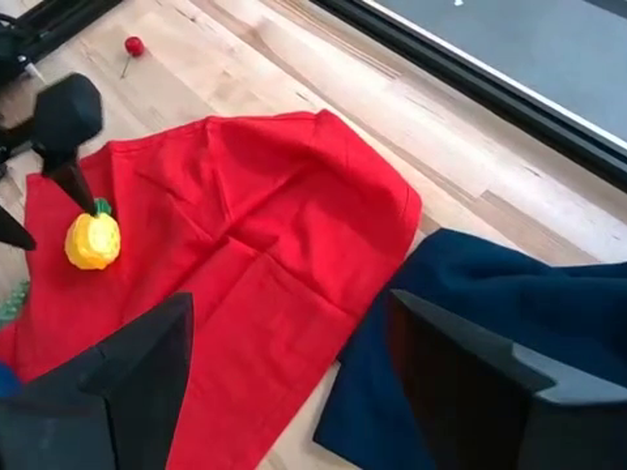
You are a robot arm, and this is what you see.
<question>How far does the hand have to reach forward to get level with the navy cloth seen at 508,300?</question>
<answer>Around 0.176 meters forward.</answer>
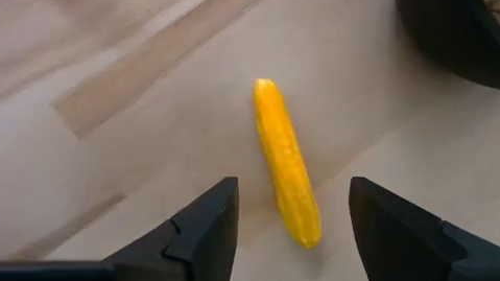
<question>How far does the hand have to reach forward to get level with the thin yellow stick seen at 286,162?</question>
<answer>Around 0.020 meters forward.</answer>
